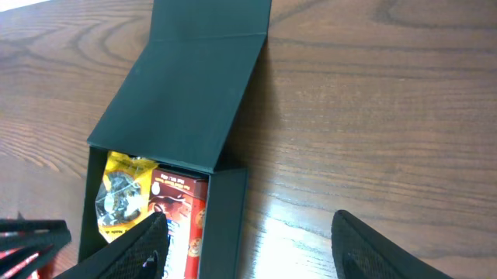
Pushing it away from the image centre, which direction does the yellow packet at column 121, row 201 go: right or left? Left
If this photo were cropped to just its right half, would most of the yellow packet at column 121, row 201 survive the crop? No
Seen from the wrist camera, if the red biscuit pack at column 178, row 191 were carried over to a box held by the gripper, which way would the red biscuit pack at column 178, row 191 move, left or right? Right
